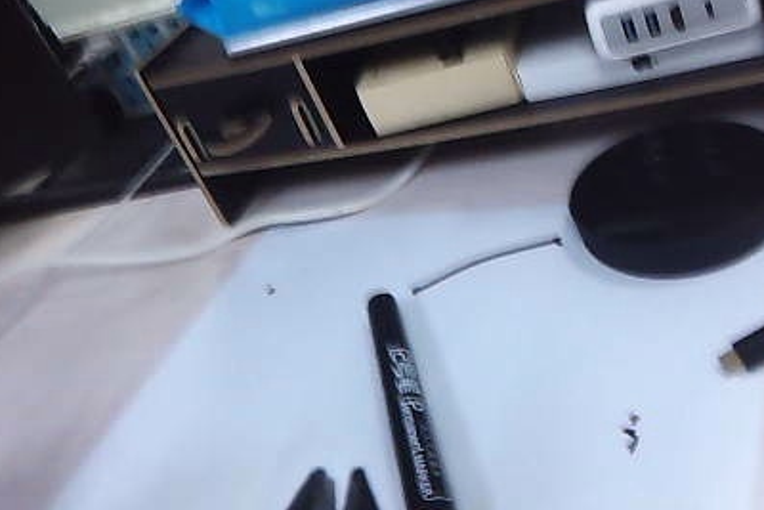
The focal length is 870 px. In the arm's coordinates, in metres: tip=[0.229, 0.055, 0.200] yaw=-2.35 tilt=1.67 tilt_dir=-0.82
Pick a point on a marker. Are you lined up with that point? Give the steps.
Marker: at (413, 419)
Going straight down, the gripper lands: below the picture
Offset right in the picture ≈ -0.060 m
Offset up in the picture ≈ 0.193 m
Picture right, in the arm's axes = (cos(yaw), sin(yaw)) = (cos(-2.35), sin(-2.35)) = (-0.703, -0.711)
Picture up, in the arm's axes = (-sin(yaw), cos(yaw)) = (0.711, -0.703)
Move = offset right × picture right + offset up × picture up = -0.060 × (-0.703, -0.711) + 0.193 × (0.711, -0.703) = (0.179, -0.093) m
Target = tip + move = (0.229, 0.055) + (0.179, -0.093) = (0.408, -0.038) m
Length of the move = √(0.179² + (-0.093)²) = 0.202 m
Lined up (within 0.02 m)? 0.202 ≥ 0.02, so no
